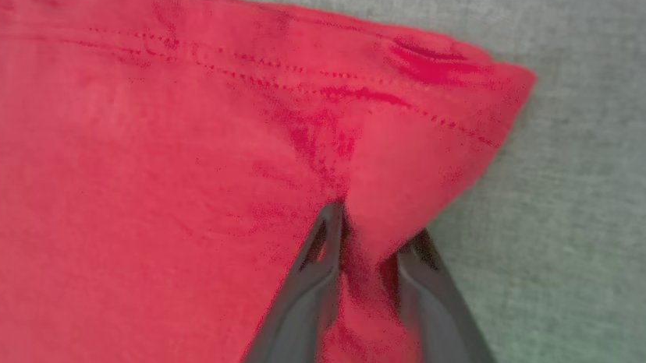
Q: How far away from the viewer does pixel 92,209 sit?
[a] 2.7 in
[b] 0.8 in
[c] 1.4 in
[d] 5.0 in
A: d
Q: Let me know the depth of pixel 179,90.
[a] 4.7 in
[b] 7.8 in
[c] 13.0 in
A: a
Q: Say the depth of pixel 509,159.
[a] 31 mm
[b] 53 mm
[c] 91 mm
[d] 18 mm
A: c
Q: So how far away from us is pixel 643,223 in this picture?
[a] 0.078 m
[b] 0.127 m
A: a
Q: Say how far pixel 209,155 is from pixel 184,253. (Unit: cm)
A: 3.1 cm
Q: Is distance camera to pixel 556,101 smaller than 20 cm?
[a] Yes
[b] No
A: a
